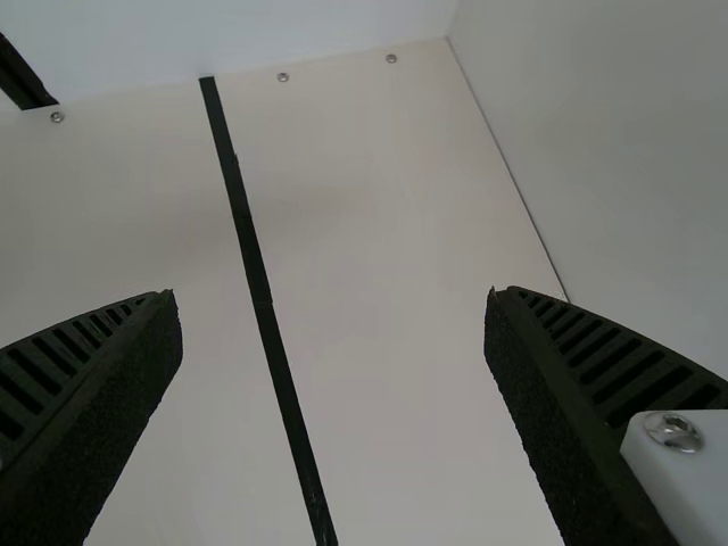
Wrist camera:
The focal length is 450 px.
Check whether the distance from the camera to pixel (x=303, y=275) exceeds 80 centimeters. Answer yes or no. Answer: no
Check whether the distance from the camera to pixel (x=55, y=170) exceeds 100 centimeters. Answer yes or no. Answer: no
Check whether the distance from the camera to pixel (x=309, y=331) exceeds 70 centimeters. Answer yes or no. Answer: no
